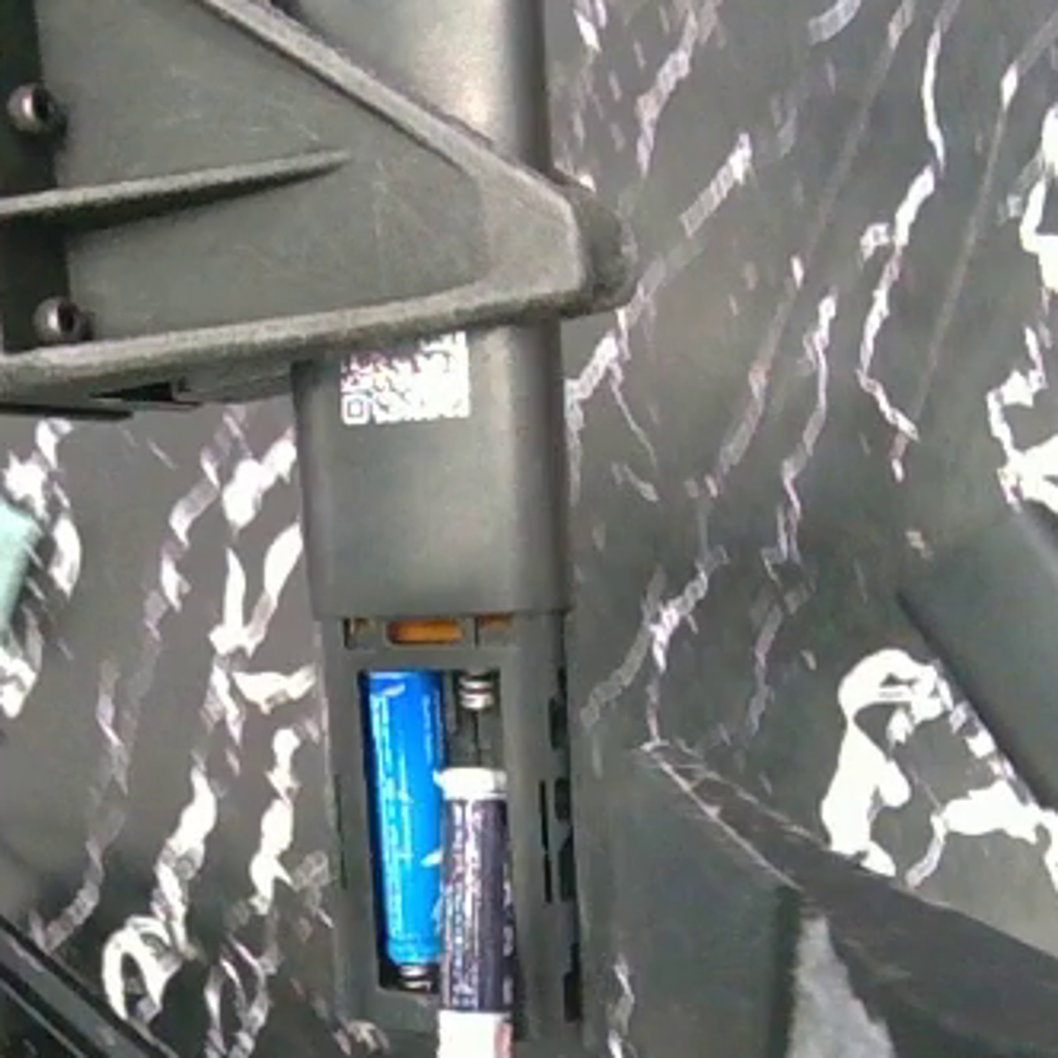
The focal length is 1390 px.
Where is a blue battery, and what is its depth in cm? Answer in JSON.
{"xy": [399, 817], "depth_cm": 19.4}
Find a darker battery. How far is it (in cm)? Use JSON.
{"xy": [476, 900], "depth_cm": 18.8}
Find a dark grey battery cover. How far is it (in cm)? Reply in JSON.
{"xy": [1053, 654], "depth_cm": 31.1}
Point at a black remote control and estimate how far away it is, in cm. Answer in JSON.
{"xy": [434, 419], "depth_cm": 18.7}
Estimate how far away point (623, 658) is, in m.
0.378
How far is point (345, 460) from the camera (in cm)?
19.4
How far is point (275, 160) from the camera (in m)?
0.184
